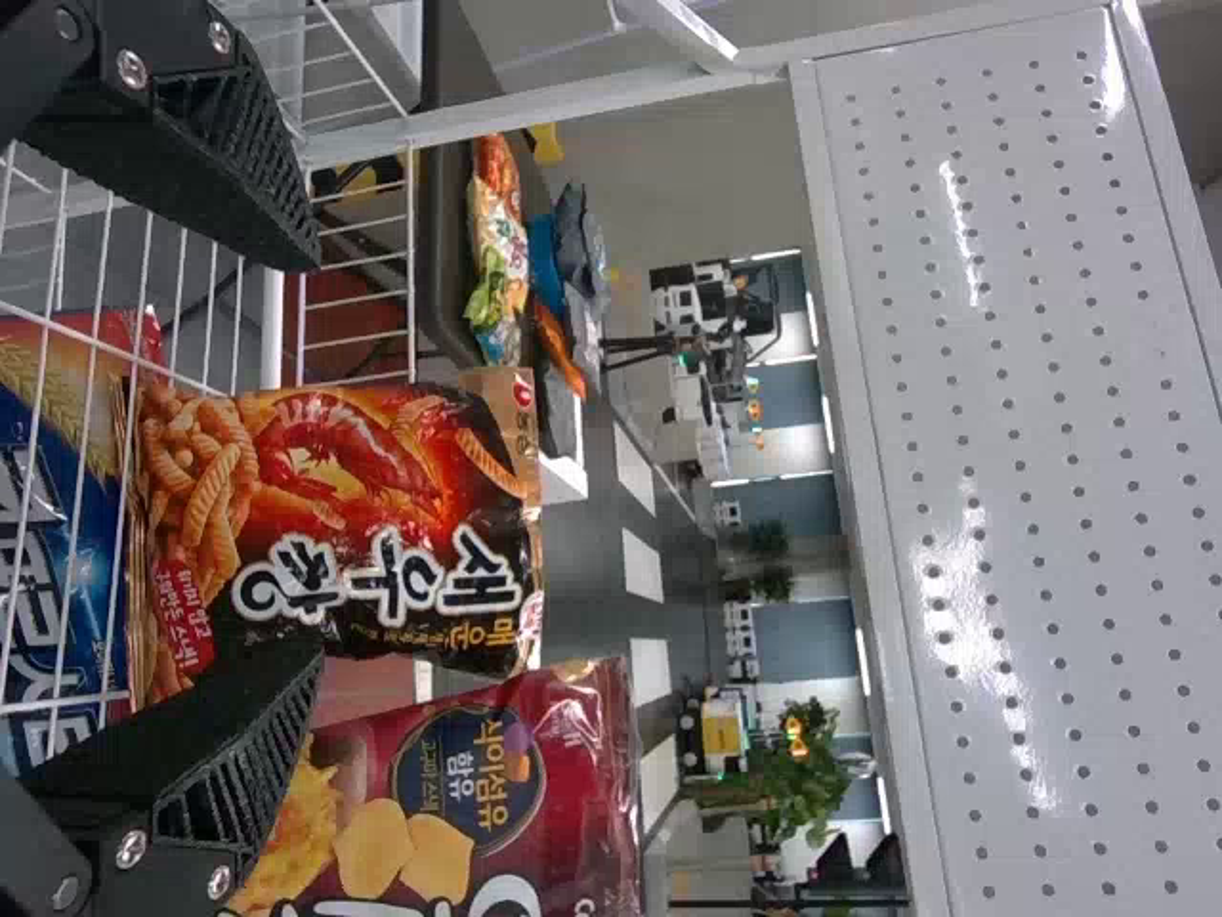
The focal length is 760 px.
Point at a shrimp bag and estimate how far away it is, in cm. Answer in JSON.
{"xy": [367, 514], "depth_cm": 34.1}
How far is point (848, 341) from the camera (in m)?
0.39
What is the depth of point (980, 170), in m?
0.41
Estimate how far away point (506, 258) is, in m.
1.39
